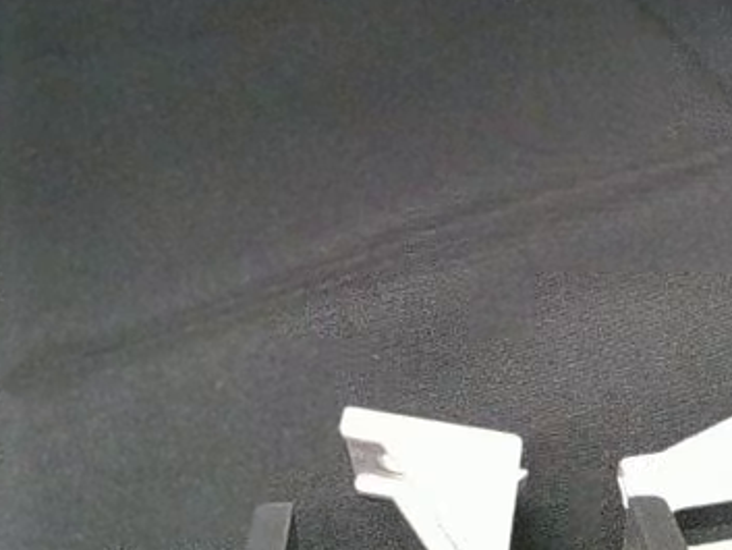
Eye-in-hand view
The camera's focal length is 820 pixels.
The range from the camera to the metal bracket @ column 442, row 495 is 17.0 cm.
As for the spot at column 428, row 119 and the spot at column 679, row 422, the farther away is the spot at column 428, row 119.
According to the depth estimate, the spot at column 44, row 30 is 32.9 cm from the camera.
